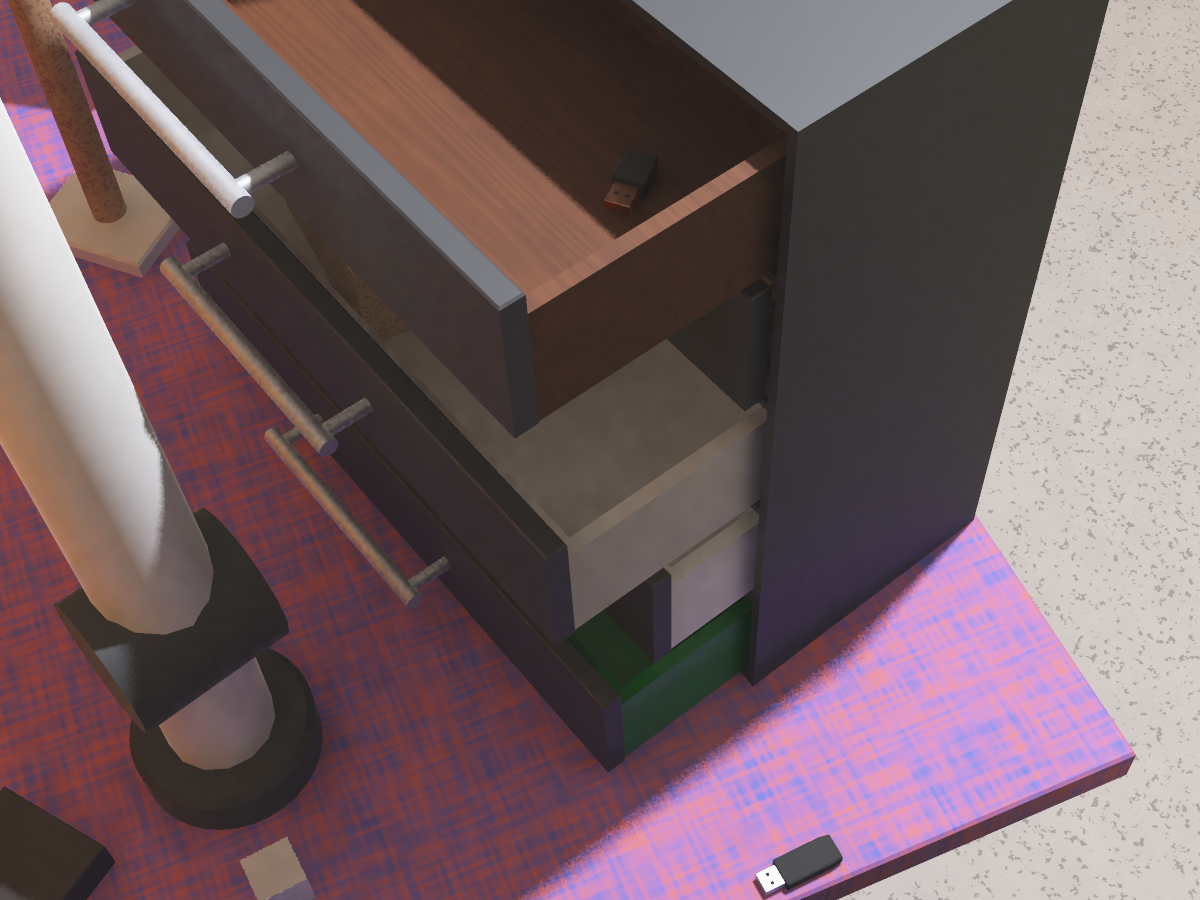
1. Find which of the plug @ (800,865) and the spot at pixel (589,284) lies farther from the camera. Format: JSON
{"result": "plug @ (800,865)"}
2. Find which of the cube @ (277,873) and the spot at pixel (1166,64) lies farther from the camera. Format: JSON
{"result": "spot at pixel (1166,64)"}
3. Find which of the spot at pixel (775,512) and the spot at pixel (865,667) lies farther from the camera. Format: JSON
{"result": "spot at pixel (865,667)"}
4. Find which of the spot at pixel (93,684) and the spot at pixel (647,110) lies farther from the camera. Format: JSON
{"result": "spot at pixel (93,684)"}
